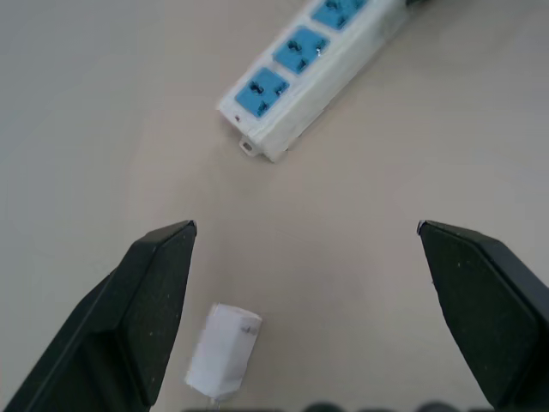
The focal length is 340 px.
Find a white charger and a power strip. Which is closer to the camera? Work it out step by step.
White charger: at (218, 366), depth: about 19.5 cm
Power strip: at (334, 36), depth: about 22.7 cm
Comparison: 19.5 < 22.7
Closer to the camera: white charger
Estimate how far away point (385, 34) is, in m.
0.24
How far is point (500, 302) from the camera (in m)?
0.07
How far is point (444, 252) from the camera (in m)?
0.09
